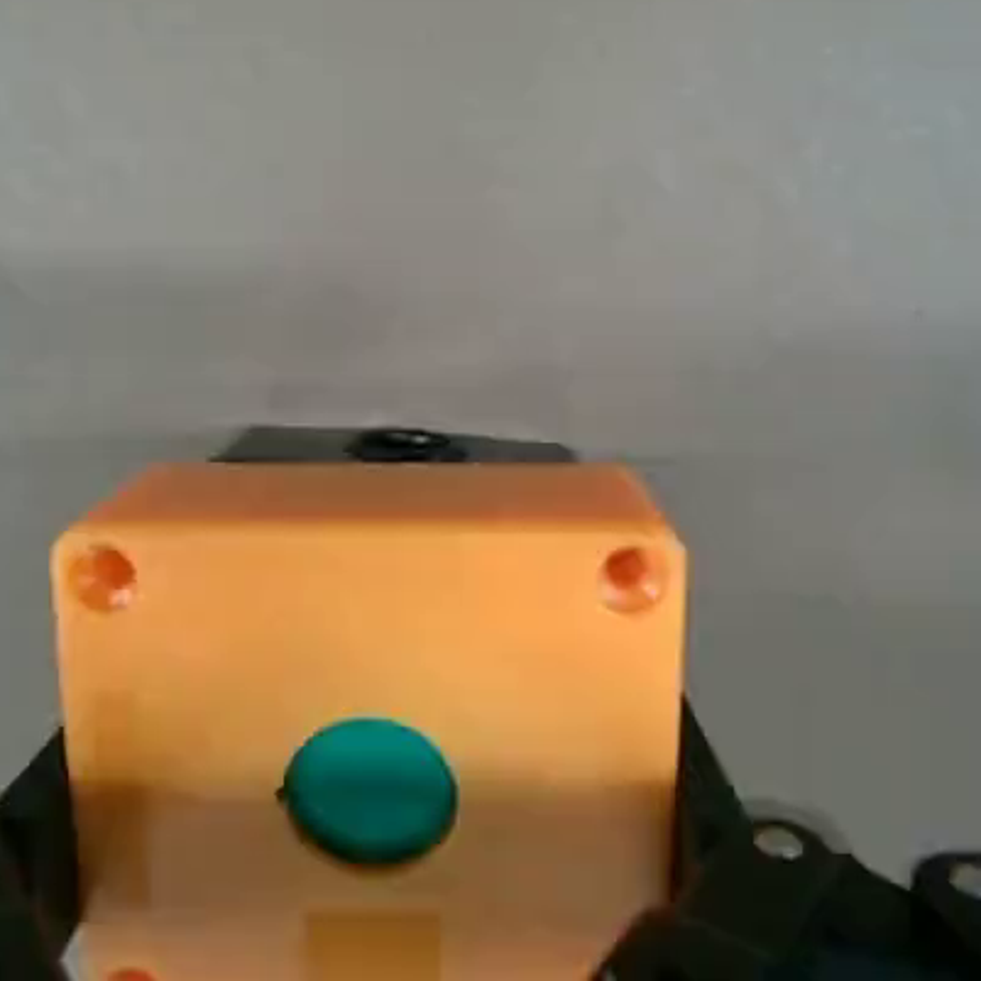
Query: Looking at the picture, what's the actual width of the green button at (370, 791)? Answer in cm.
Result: 2.1 cm
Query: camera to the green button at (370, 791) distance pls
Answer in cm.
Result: 11.8 cm
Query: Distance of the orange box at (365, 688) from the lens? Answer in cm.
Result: 11.6 cm
